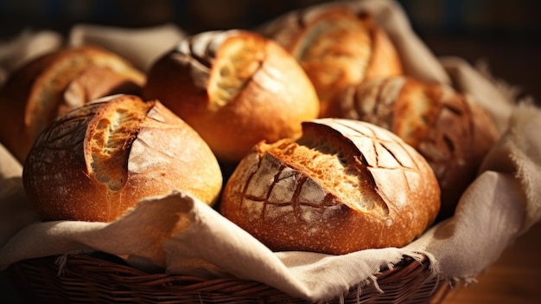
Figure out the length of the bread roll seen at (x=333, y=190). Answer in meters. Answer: Around 0.115 meters.
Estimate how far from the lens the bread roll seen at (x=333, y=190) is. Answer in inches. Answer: Around 20.6 inches.
